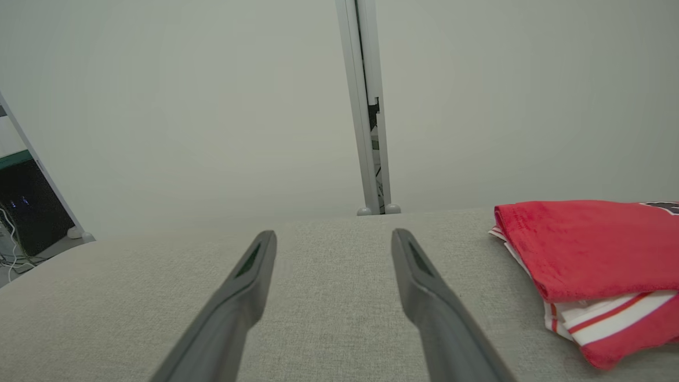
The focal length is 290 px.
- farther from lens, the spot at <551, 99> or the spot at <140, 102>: The spot at <140, 102>.
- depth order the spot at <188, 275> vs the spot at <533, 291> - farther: The spot at <188, 275>.
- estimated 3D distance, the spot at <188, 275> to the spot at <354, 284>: 22.2 cm.
